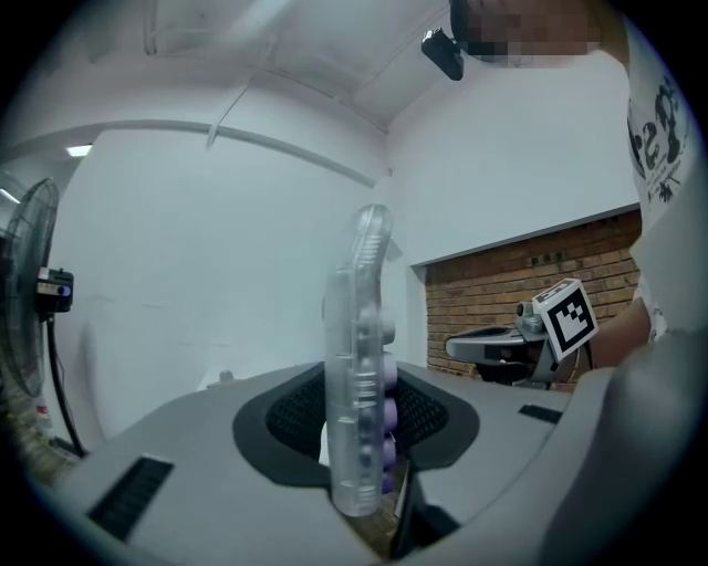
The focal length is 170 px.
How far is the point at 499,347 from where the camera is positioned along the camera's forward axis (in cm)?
15.4

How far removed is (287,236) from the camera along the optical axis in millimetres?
930

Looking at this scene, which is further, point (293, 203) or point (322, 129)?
point (322, 129)

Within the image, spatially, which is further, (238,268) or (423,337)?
(423,337)

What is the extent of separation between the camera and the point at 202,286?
651 millimetres

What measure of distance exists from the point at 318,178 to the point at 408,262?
93.6 centimetres

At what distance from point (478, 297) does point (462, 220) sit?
0.518m

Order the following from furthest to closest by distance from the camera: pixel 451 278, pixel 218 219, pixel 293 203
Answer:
1. pixel 451 278
2. pixel 293 203
3. pixel 218 219

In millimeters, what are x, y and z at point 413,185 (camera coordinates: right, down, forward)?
(503, -834, 1280)

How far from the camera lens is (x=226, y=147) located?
29.45 inches

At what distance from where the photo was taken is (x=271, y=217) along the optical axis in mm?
890

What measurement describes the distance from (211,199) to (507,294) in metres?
1.799

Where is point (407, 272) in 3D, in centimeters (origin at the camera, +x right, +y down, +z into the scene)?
(40.3, -7.0, 123.7)

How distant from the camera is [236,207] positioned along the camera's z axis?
78.1 cm

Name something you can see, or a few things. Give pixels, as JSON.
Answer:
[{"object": "calculator", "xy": [357, 376]}]

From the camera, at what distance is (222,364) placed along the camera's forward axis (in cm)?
64.5

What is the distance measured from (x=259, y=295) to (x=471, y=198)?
4.626 ft

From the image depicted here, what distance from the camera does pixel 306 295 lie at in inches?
37.37
